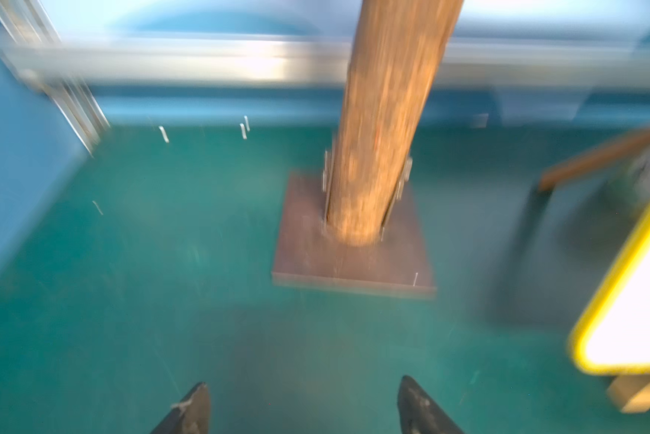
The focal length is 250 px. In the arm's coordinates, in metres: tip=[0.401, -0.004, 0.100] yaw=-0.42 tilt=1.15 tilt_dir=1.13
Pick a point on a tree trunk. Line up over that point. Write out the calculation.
Tree trunk: pixel (378, 135)
Going straight down, the gripper lands at: (296, 415)
Offset right in the picture: about 0.048 m
Offset up in the picture: about 0.126 m
Picture right, in the arm's axes = (cos(yaw), sin(yaw)) = (cos(-0.42), sin(-0.42)) = (0.913, -0.408)
Picture up, in the arm's axes = (-sin(yaw), cos(yaw)) = (0.408, 0.913)
Move = offset right * picture right + offset up * picture up = 0.048 * (0.913, -0.408) + 0.126 * (0.408, 0.913) = (0.095, 0.095) m
Goal = tip + move = (0.401, -0.004) + (0.095, 0.095) = (0.496, 0.091) m
Distance to move = sqrt(0.095^2 + 0.095^2) = 0.134 m
Lined up before moving (within 0.02 m)? 0.134 >= 0.02, so no
